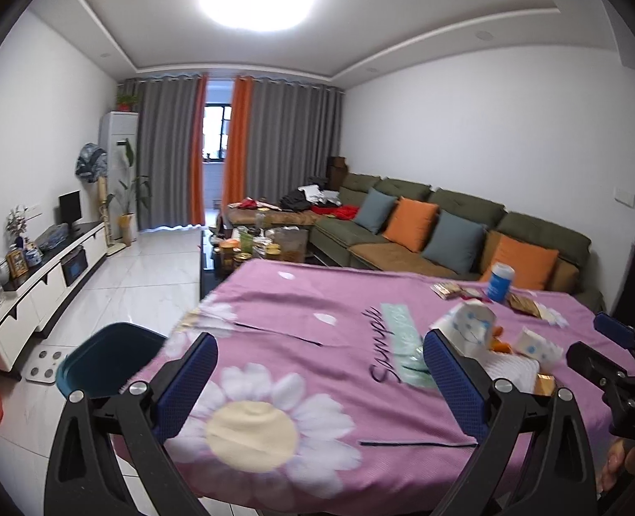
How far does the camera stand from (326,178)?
4187 mm

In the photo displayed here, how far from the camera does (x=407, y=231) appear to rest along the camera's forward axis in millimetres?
2387

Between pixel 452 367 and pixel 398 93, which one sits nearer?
pixel 452 367

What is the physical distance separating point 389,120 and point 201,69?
2.745m

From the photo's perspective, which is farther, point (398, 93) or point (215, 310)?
point (398, 93)

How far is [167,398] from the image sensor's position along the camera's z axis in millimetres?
64

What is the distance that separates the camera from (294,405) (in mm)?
242

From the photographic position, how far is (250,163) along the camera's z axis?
3784 mm

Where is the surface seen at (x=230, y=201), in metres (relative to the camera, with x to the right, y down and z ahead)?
(-1.399, -0.914, 3.894)

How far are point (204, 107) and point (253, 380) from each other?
401.9 centimetres

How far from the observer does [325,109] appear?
12.618 feet

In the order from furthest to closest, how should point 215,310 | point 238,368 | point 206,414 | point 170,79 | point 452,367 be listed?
1. point 170,79
2. point 215,310
3. point 238,368
4. point 206,414
5. point 452,367

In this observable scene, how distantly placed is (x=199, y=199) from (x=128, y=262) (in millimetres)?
1604

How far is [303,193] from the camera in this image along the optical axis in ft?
12.177

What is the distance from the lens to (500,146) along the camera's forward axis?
1.654 m

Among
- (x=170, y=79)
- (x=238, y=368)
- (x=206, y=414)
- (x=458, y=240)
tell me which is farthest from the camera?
(x=170, y=79)

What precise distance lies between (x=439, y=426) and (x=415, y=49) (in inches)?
122.16

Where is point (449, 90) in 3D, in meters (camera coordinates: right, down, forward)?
(1.385, -1.751, 1.985)

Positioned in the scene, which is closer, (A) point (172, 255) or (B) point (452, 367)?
(B) point (452, 367)

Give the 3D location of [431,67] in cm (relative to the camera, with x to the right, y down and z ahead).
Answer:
(129.9, -217.5, 209.3)

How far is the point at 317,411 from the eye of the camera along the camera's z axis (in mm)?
237

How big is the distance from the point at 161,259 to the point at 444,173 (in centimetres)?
327.2

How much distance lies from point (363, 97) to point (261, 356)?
13.292 ft
